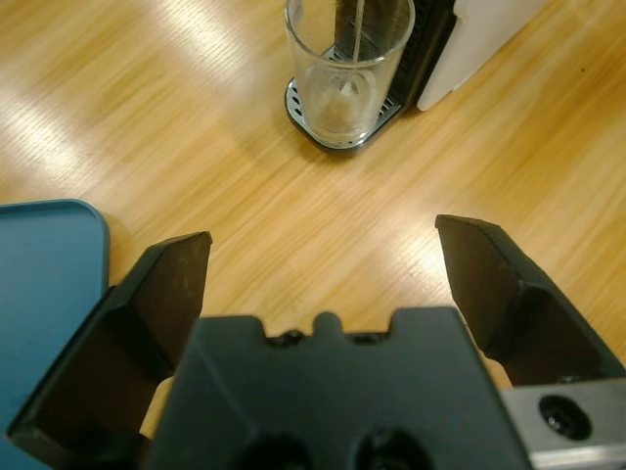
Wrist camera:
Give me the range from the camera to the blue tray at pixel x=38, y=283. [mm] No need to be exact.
240

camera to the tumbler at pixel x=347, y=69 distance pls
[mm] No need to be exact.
161

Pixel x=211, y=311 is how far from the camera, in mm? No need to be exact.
241

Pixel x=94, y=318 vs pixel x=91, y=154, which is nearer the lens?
pixel x=94, y=318

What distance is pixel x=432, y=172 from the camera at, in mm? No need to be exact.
261

